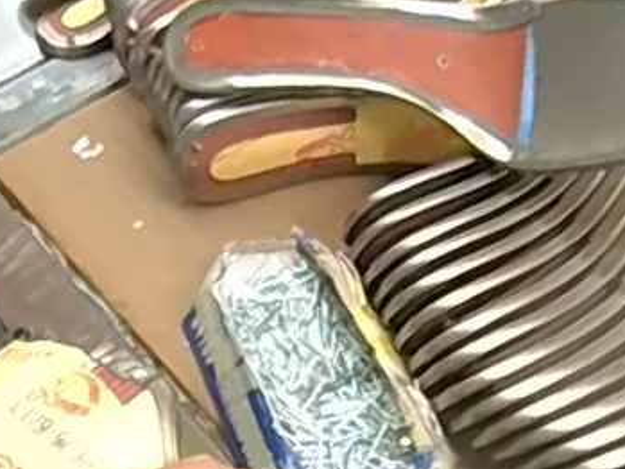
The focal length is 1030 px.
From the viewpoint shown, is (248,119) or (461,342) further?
(248,119)

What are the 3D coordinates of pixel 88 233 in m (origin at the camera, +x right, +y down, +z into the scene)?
(-0.107, -0.001, 0.483)

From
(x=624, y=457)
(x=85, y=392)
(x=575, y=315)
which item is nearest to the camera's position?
(x=85, y=392)

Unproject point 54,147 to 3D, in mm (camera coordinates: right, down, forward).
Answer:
(-132, -45, 516)

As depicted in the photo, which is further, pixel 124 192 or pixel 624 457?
pixel 124 192

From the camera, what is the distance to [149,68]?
498 mm

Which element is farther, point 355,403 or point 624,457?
point 355,403

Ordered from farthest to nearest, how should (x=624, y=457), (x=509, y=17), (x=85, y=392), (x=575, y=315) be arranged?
(x=509, y=17)
(x=575, y=315)
(x=624, y=457)
(x=85, y=392)

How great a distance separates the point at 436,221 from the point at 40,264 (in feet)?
0.590

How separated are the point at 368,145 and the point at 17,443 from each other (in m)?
0.244

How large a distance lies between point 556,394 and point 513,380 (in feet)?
0.051

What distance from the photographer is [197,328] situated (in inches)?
17.20

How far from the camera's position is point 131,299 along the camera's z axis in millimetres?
455

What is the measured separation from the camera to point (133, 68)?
20.12 inches

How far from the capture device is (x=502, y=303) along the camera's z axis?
0.413 metres

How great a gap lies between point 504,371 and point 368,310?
65 millimetres

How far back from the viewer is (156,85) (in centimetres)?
49.2

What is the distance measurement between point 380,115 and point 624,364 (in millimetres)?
161

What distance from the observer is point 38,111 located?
53.6 cm

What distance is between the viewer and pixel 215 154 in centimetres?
47.2

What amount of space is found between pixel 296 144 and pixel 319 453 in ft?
0.504

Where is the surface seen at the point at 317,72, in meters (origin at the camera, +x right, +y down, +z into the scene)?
(0.001, -0.071, 0.461)

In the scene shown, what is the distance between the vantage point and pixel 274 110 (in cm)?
47.4
